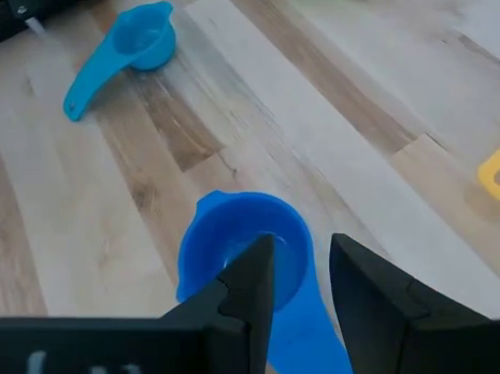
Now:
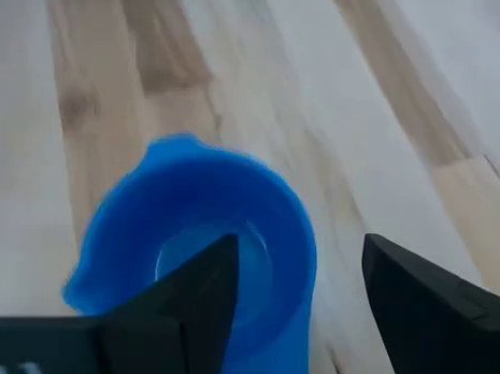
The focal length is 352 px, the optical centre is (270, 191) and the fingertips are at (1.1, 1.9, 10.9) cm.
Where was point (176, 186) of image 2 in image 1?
[220, 223]
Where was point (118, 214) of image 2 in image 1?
[193, 249]
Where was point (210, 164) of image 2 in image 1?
[235, 205]
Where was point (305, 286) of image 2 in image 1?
[307, 264]
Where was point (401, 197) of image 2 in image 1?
[373, 184]
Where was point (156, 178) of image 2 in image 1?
[206, 223]
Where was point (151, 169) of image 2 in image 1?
[203, 218]
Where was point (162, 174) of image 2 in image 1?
[209, 219]
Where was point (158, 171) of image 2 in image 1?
[206, 219]
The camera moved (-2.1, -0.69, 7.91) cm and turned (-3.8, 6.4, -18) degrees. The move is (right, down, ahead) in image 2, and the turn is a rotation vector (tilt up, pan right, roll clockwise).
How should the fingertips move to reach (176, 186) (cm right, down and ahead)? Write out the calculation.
Same point in image 1: (220, 223)
Lens distortion: small
With the camera's turn undone = (220, 223) rotated by (3.8, -6.4, 18) degrees = (176, 177)
Parallax in y = 177 - 186 = -9 px, too small to triangulate
Estimated depth ≈ 13.5 cm
Right of the camera = (x - centre x) · depth / focal length = (176 - 270) · 13.5 / 352 = -3.6 cm
Down from the camera = (y - centre y) · depth / focal length = (186 - 191) · 13.5 / 352 = -0.2 cm
From the fingertips = (right, down, depth) - fingertips = (-3.6, -0.2, 13.5) - (1.1, 1.9, 10.9) = (-4.7, -2.1, 2.6) cm
Between the fingers? no
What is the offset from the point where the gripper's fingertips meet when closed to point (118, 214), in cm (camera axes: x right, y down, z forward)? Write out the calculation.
Same point in image 1: (193, 249)
Lens distortion: small
With the camera's turn undone = (193, 249) rotated by (3.8, -6.4, 18) degrees = (141, 194)
Parallax in x = 141 - 118 = 23 px
Pixels from centre = 141 - 270 = -129 px
Depth = (focal length · move right - pixels from centre · move ahead) / parallax = (352 · (-2.1) - (-129) · 7.91) / 23 = (-739.2 - (-1020.39)) / 23 = 281.19 / 23 = 12.2 cm
Right of the camera = (x - centre x) · depth / focal length = (118 - 270) · 12.2 / 352 = -5.3 cm
Down from the camera = (y - centre y) · depth / focal length = (214 - 191) · 12.2 / 352 = 0.8 cm
From the fingertips = (right, down, depth) - fingertips = (-5.3, 0.8, 12.2) - (1.1, 1.9, 10.9) = (-6.4, -1.1, 1.3) cm
Between the fingers? no
